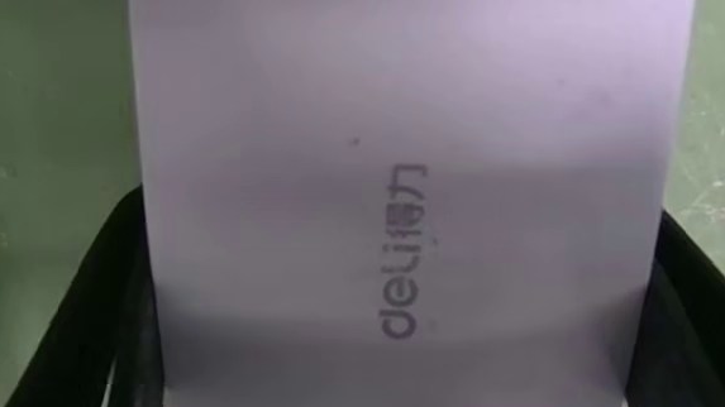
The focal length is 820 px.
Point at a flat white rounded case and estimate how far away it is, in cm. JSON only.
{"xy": [397, 32], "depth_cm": 9.1}
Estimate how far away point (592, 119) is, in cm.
9.4
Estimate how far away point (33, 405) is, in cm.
8.6
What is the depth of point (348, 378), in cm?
11.1
